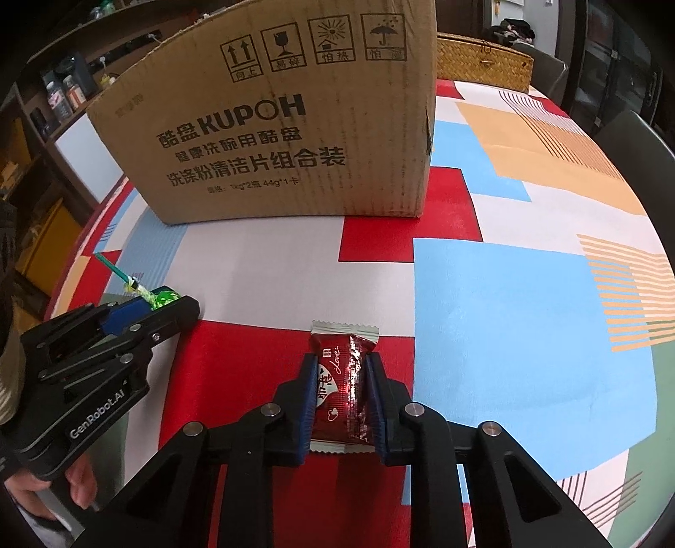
Along the viewing direction, how far away is the spot at pixel (360, 70)? In inches, please.
Answer: Approximately 3.2 inches.
how far away is the spot at pixel (431, 299) from the camera in this shot
In inches, please.
Answer: It's 5.5 inches away.
Distance of the spot at pixel (160, 272) from the lens? In inches, please.
Answer: 7.2 inches or so.
Find the distance between the spot at pixel (219, 189) and the camera. In inches, please.
Answer: It's about 6.3 inches away.
Checking: how far is the spot at pixel (250, 170) from my camera right now? In inches, please.
Answer: I'd say 5.7 inches.
depth from camera for the spot at pixel (285, 267)
In inches, please.
Answer: 6.5 inches.
How far away from the viewer does the spot at pixel (177, 310) sit? In inches, please.
Answer: It's roughly 5.1 inches from the lens.
